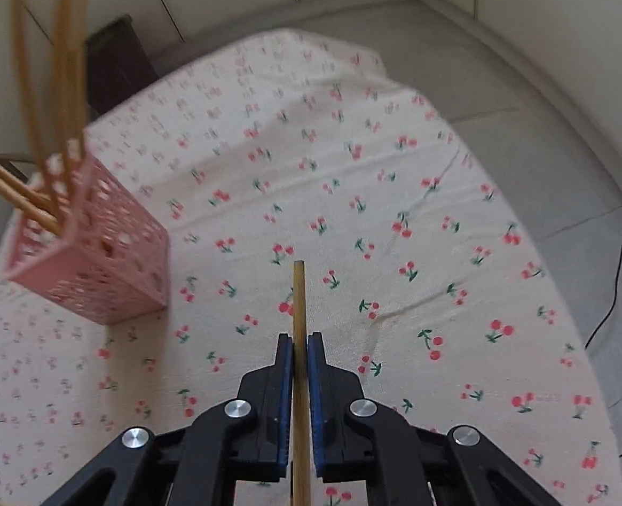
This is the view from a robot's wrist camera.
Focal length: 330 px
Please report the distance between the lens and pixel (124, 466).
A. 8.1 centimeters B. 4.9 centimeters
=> B
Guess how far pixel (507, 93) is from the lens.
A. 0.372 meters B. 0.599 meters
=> B
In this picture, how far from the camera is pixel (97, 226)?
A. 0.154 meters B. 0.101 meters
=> A
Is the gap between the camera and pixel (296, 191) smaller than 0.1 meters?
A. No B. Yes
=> A
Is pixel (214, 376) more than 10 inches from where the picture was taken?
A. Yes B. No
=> B
